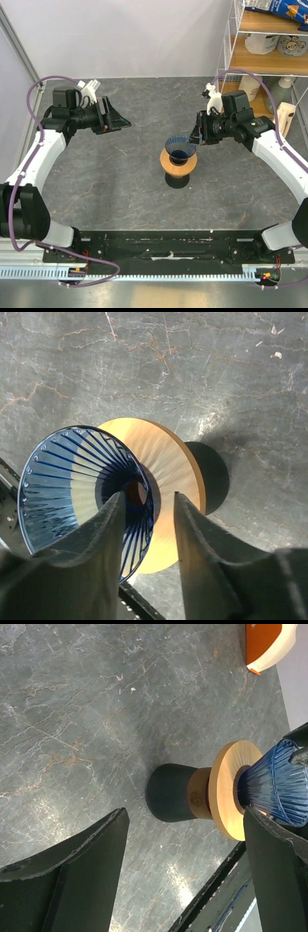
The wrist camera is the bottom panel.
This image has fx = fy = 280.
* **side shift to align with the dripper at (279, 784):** 91 millimetres right
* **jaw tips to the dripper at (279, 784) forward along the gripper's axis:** 87 millimetres
